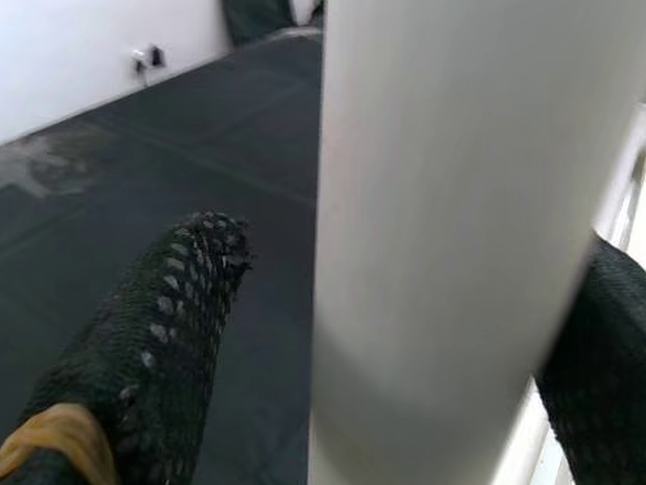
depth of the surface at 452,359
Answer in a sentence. The camera sees the surface at 452,359 at a depth of 6.9 cm.
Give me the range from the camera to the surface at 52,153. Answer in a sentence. Seen from the camera, the surface at 52,153 lies at a depth of 47.6 cm.
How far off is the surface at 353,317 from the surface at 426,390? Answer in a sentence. Going straight from the surface at 426,390 to the surface at 353,317 covers 1.4 cm.
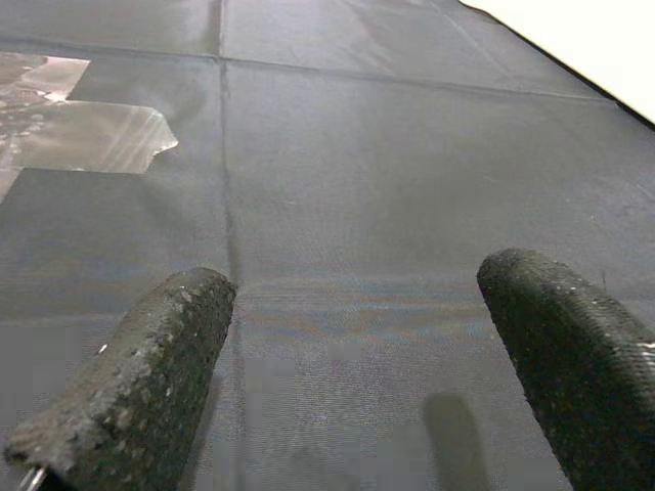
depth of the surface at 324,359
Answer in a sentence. The camera sees the surface at 324,359 at a depth of 15.7 cm.
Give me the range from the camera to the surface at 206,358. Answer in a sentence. Seen from the camera, the surface at 206,358 lies at a depth of 8.4 cm.
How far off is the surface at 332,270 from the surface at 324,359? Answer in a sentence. Going straight from the surface at 324,359 to the surface at 332,270 covers 4.5 cm.
